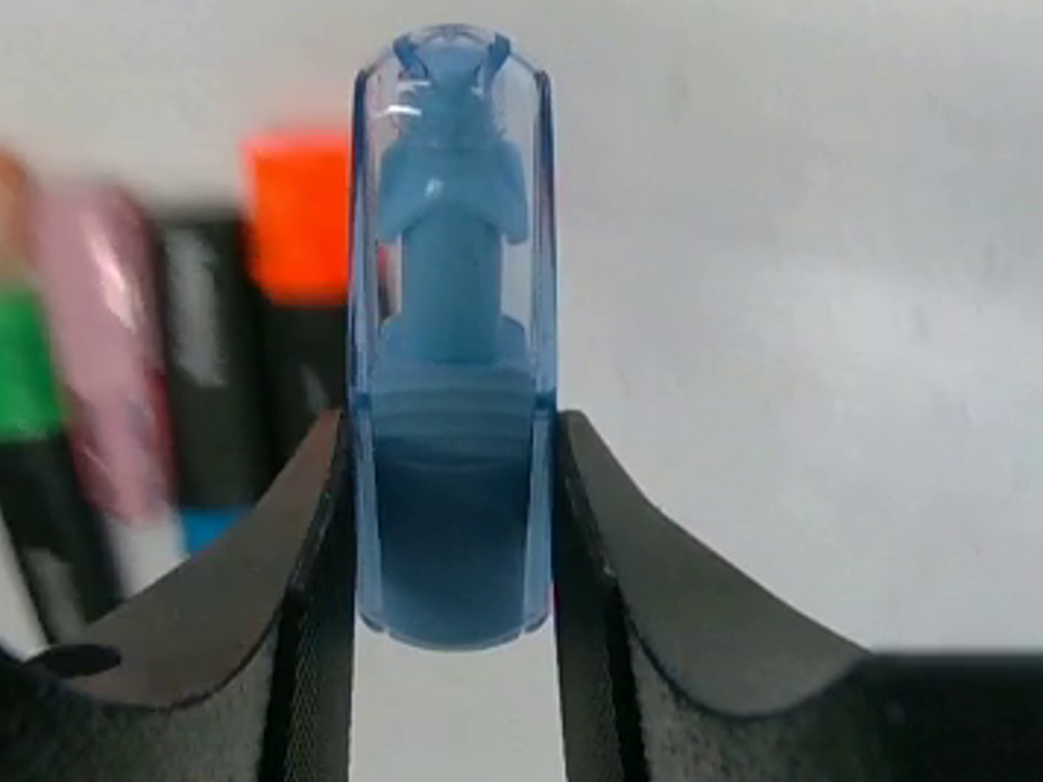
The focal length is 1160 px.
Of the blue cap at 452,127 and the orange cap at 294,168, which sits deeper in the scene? It's the orange cap.
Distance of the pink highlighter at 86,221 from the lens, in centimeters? Roughly 27.1 centimeters from the viewpoint.
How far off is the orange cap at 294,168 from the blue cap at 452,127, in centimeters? About 13.0 centimeters apart.
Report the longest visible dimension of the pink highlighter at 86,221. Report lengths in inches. About 3.3 inches.
